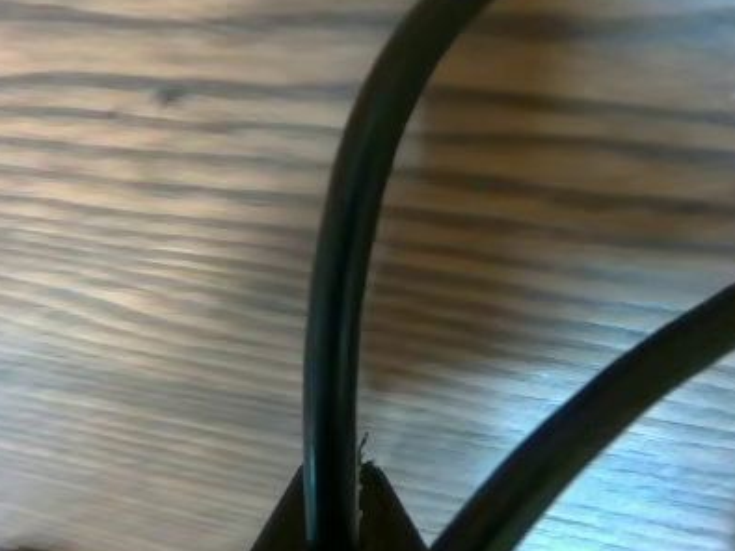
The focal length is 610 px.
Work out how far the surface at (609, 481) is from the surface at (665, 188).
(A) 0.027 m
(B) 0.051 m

B

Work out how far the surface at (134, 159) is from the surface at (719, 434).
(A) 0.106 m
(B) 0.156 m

A

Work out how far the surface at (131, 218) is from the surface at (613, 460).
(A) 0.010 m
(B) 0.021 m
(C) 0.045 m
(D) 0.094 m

D

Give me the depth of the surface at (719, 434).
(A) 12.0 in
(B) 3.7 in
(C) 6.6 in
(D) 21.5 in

B

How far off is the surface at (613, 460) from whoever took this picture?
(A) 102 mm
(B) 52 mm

A

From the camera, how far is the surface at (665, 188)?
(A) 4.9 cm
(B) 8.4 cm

B

